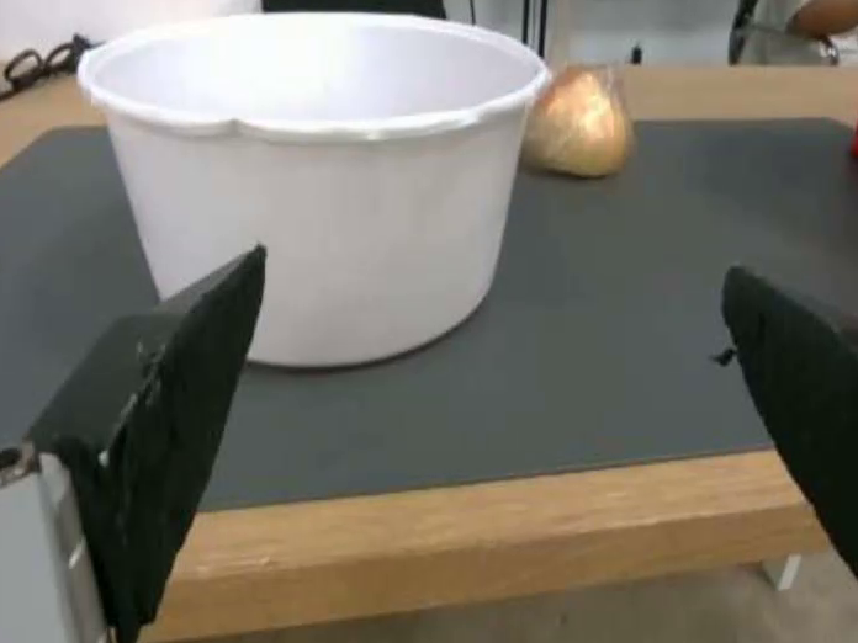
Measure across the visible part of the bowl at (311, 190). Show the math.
Physical size ≈ 17.6 cm
Opposite edges: (126, 190), (512, 190)
Size in the image = 512 − 126 = 386 px
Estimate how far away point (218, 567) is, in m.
0.209
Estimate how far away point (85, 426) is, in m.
0.079
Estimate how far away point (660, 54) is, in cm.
316.6
